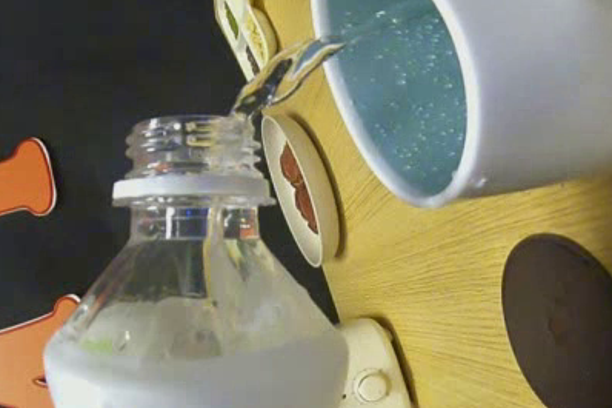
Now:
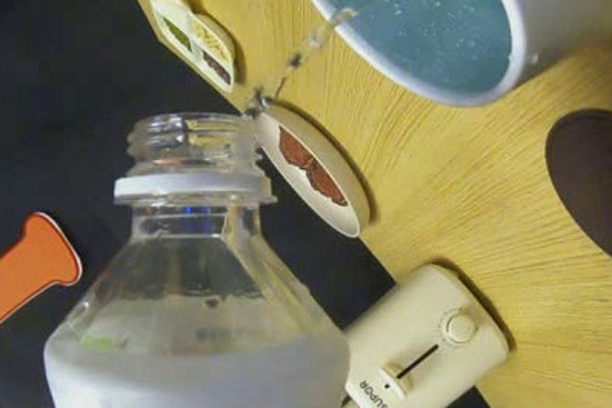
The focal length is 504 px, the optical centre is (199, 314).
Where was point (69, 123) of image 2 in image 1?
[103, 68]
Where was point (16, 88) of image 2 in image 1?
[69, 17]
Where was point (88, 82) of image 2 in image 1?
[139, 35]
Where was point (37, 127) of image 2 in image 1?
[72, 60]
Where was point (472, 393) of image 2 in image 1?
out of view
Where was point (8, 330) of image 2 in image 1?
out of view
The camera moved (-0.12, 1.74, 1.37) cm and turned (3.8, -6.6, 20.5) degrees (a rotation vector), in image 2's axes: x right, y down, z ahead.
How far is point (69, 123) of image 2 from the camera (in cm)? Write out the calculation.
In image 1: (103, 68)
Lens distortion: too large to triangulate
Estimated depth ≈ 80.4 cm
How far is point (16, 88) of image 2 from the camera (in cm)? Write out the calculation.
In image 1: (69, 17)
Lens distortion: too large to triangulate
Estimated depth ≈ 81.9 cm
